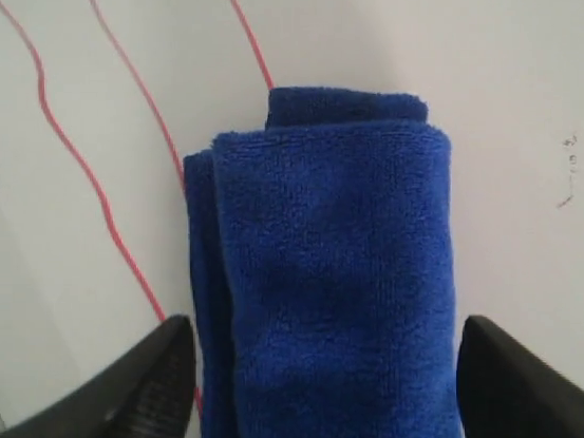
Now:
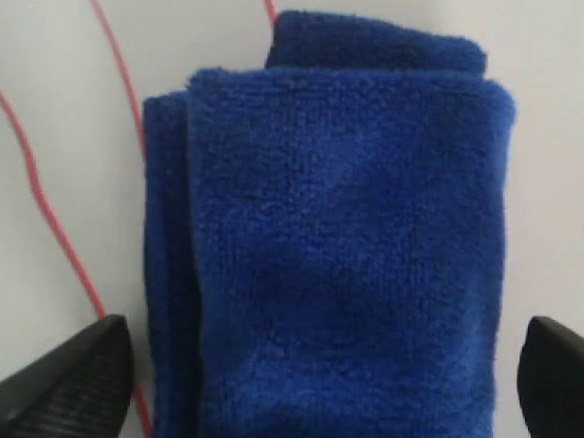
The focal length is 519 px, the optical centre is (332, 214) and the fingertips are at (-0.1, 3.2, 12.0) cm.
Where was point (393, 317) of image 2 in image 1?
[362, 297]
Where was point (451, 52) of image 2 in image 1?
[393, 105]
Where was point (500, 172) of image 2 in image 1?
[438, 188]
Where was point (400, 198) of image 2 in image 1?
[362, 212]
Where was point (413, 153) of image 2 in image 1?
[368, 179]
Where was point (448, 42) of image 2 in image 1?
[393, 98]
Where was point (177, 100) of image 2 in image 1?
[206, 156]
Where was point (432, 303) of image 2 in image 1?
[388, 285]
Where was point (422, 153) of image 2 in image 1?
[375, 178]
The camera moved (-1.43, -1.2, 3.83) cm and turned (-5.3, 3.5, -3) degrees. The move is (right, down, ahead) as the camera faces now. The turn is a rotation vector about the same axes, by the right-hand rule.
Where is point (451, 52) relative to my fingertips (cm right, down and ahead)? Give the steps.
Same point in image 1: (393, 105)
Lens distortion: small
With the camera's turn undone = (393, 105) rotated by (5.3, -3.5, 3) degrees = (369, 57)
Disparity in x = 369 - 451 = -82 px
Pixels from centre = 369 - 332 = 37 px
Depth = (focal length × move right - pixels from centre × move ahead) / disparity = (519 × (-1.43) - 37 × 3.83) / (-82) = (-742.17 - 141.71) / (-82) = -883.88 / (-82) = 10.8 cm
Right of the camera = (x - centre x) × depth / focal length = (451 - 332) × 10.8 / 519 = 2.5 cm
Down from the camera = (y - centre y) × depth / focal length = (52 - 214) × 10.8 / 519 = -3.4 cm
From the fingertips = (right, down, depth) - fingertips = (2.5, -3.4, 10.8) - (-0.1, 3.2, 12.0) = (2.6, -6.6, -1.2) cm
Would closing now pinch that exact spot? no
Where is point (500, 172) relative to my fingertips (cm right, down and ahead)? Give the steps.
Same point in image 1: (438, 188)
Lens distortion: small
With the camera's turn undone = (438, 188) rotated by (5.3, -3.5, 3) degrees = (409, 145)
Disparity in x = 409 - 500 = -91 px
Pixels from centre = 409 - 332 = 77 px
Depth = (focal length × move right - pixels from centre × move ahead) / disparity = (519 × (-1.43) - 77 × 3.83) / (-91) = (-742.17 - 294.91) / (-91) = -1037.08 / (-91) = 11.4 cm
Right of the camera = (x - centre x) × depth / focal length = (500 - 332) × 11.4 / 519 = 3.7 cm
Down from the camera = (y - centre y) × depth / focal length = (172 - 214) × 11.4 / 519 = -0.9 cm
From the fingertips = (right, down, depth) - fingertips = (3.7, -0.9, 11.4) - (-0.1, 3.2, 12.0) = (3.8, -4.1, -0.6) cm
Would closing now pinch that exact spot? no
